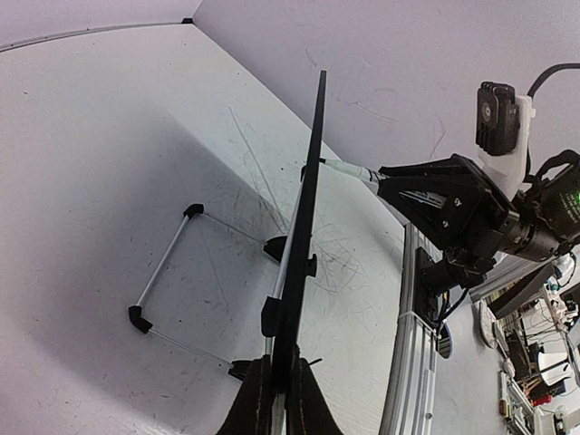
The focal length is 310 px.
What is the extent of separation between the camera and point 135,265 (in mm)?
257

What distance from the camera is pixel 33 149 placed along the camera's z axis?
0.24 m

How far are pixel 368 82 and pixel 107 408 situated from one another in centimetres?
66.8

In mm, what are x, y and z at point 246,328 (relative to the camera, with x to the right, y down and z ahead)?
(-36, 118, 296)

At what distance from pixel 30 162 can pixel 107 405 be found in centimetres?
23.3

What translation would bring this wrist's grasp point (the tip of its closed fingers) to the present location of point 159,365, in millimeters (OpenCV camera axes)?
(-102, 76, 127)

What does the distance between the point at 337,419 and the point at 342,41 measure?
65.4 cm

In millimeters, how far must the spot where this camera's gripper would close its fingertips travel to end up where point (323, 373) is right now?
267

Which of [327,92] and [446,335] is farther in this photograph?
[327,92]

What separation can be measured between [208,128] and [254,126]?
0.10m

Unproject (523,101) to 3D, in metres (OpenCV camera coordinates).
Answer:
(0.181, -0.082, 0.172)

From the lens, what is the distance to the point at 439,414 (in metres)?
0.39

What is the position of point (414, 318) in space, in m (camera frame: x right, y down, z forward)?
(0.229, 0.184, 0.479)

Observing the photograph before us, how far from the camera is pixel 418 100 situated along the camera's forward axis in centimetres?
56.9

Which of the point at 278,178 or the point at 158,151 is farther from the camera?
the point at 278,178

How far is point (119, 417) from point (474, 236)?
310 mm

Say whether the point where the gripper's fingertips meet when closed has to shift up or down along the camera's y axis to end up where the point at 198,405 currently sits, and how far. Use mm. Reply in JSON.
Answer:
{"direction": "down", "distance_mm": 112}

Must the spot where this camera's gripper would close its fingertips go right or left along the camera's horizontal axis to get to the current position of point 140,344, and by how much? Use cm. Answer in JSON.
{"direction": "left", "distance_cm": 11.7}

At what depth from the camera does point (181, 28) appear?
57.7 centimetres

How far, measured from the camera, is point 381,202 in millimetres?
686

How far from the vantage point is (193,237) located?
317 millimetres

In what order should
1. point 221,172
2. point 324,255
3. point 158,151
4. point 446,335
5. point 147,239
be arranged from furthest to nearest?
1. point 446,335
2. point 324,255
3. point 221,172
4. point 158,151
5. point 147,239

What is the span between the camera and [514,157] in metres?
0.19

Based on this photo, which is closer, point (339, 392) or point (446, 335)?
point (339, 392)

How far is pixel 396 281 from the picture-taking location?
535 mm

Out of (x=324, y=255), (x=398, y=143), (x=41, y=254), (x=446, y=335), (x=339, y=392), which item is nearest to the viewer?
(x=41, y=254)

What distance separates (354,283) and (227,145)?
0.921 feet
